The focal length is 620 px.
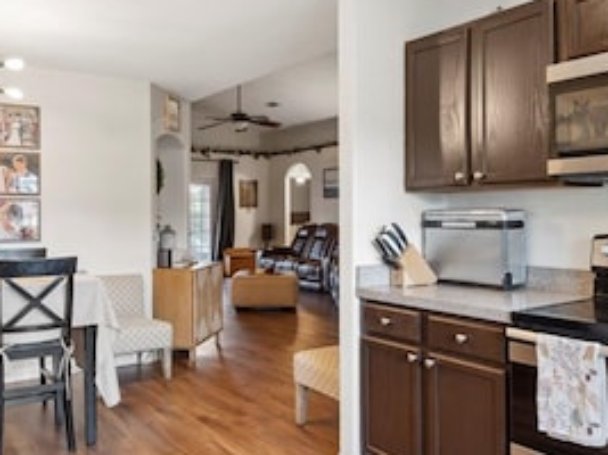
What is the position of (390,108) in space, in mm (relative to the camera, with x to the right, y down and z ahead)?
(439, -621, 3200)

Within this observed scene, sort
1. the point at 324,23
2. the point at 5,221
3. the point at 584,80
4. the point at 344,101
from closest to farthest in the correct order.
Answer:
the point at 584,80 < the point at 344,101 < the point at 324,23 < the point at 5,221

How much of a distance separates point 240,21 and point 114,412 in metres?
2.59

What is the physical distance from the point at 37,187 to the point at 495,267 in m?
3.61

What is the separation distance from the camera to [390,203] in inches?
126

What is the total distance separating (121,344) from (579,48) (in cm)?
371

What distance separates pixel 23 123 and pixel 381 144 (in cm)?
309

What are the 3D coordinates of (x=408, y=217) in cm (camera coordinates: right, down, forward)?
(54, -6, 329)

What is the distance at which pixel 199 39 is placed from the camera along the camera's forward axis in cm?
417

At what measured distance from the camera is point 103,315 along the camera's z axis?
3.50m

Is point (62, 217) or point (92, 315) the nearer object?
point (92, 315)

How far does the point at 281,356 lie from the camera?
5.61m

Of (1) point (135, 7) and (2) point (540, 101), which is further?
(1) point (135, 7)

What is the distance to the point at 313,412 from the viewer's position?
403 cm

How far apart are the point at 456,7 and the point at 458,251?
1.33m

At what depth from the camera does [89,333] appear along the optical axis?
11.5 feet

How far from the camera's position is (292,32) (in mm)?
4049

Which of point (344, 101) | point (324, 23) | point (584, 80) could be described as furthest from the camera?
point (324, 23)

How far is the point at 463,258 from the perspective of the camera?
311 centimetres

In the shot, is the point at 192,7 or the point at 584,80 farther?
the point at 192,7

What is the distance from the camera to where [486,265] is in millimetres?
3010

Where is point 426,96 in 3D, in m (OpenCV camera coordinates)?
(0.62, -0.67, 3.15)

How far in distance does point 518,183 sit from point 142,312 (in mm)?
3626
